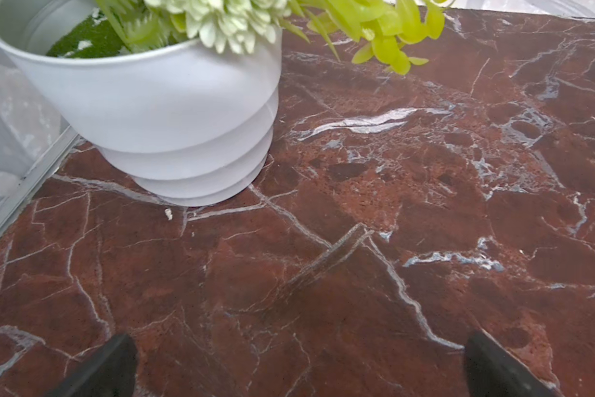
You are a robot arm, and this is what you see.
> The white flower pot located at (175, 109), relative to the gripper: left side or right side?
left
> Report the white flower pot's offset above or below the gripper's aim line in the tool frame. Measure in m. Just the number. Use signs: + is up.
0.048
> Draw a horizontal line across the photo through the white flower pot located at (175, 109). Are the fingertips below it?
yes
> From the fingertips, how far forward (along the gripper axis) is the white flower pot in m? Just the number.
0.065
